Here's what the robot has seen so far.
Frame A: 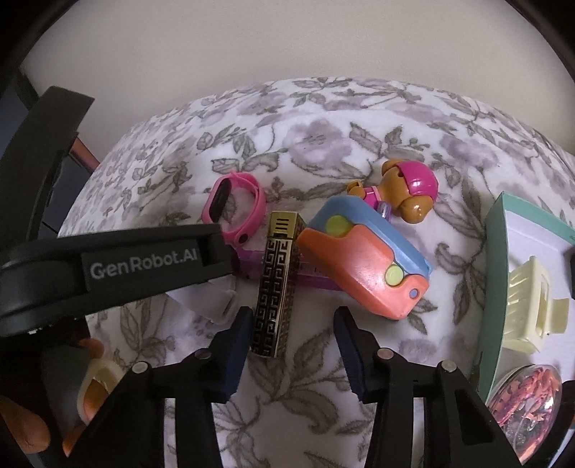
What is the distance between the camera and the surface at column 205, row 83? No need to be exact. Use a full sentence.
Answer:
In camera coordinates, the surface at column 205, row 83 has a depth of 35 centimeters.
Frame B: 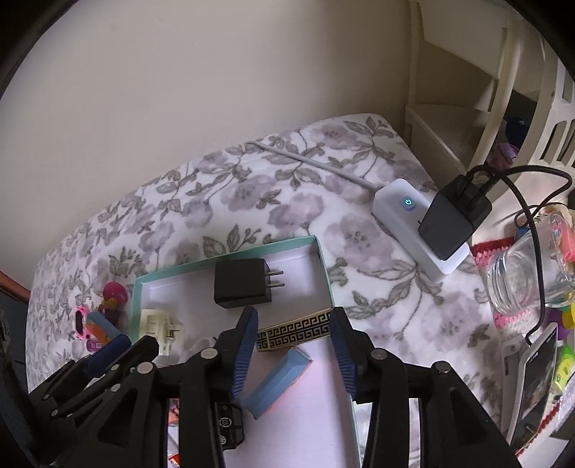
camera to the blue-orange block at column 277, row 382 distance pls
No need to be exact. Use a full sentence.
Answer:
The blue-orange block at column 277, row 382 lies at roughly 15 centimeters from the camera.
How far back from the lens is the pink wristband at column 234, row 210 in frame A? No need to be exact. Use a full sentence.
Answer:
The depth of the pink wristband at column 234, row 210 in frame A is 18 centimeters.
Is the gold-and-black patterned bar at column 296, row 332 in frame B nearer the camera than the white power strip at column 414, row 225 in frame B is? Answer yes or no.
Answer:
yes
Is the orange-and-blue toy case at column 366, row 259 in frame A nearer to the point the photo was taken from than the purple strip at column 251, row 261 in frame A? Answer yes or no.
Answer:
yes
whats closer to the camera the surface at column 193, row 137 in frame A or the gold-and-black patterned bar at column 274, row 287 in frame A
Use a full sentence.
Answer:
The nearer to the camera, of the surface at column 193, row 137 in frame A and the gold-and-black patterned bar at column 274, row 287 in frame A, is the gold-and-black patterned bar at column 274, row 287 in frame A.
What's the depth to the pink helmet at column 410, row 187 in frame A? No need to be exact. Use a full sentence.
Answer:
From the lens, the pink helmet at column 410, row 187 in frame A is about 11 centimeters away.
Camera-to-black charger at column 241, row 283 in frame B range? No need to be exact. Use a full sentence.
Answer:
The black charger at column 241, row 283 in frame B is at a depth of 20 centimeters.
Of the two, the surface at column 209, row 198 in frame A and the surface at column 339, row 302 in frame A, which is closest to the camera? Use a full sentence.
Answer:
The surface at column 209, row 198 in frame A and the surface at column 339, row 302 in frame A differ in depth, and the closer of them is the surface at column 339, row 302 in frame A.
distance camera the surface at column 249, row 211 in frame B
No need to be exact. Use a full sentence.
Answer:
The scene depth at the surface at column 249, row 211 in frame B is 28 centimeters.
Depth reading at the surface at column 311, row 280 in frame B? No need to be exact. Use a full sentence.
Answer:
The picture puts the surface at column 311, row 280 in frame B at a depth of 22 centimeters.
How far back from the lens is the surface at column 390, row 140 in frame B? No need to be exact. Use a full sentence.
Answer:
The distance between the lens and the surface at column 390, row 140 in frame B is 29 centimeters.
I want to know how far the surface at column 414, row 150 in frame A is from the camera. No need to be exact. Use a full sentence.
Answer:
The scene depth at the surface at column 414, row 150 in frame A is 16 centimeters.
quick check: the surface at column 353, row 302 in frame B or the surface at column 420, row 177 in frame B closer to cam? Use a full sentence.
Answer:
Weighing the surface at column 353, row 302 in frame B against the surface at column 420, row 177 in frame B for camera distance, the nearer is the surface at column 353, row 302 in frame B.
